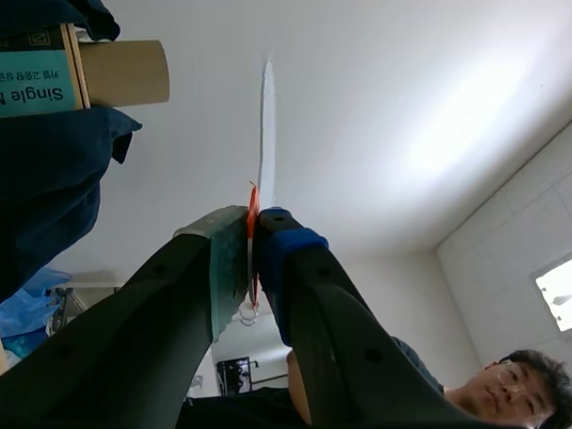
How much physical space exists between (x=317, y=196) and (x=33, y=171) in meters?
1.408

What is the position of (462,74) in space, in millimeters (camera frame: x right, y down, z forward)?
(552, -439, 1284)

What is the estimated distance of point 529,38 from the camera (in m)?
1.196

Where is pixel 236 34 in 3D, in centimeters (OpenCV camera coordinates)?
(-12.0, -43.6, 100.7)

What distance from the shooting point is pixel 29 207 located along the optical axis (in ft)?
1.594

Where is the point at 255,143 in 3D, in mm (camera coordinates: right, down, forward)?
(-101, -235, 1386)

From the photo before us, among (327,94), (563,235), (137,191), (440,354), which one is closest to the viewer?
(327,94)

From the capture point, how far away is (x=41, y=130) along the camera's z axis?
1.447 ft

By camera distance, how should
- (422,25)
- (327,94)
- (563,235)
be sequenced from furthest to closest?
(563,235)
(327,94)
(422,25)

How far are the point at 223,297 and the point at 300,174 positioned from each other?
1.526 meters

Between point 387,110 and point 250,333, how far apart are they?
1678 mm

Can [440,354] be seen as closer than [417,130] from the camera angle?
No

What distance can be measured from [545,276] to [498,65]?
102.8 centimetres

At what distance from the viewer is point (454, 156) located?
1.711m

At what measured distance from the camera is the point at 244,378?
2.490 meters

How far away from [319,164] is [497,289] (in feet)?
4.169

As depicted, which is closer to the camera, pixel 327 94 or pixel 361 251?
pixel 327 94

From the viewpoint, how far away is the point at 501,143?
65.98 inches

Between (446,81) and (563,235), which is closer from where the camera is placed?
(446,81)

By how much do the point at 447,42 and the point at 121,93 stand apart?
0.978m

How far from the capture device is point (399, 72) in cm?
123.2

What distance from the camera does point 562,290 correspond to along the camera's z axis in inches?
67.62

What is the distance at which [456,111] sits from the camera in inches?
56.89
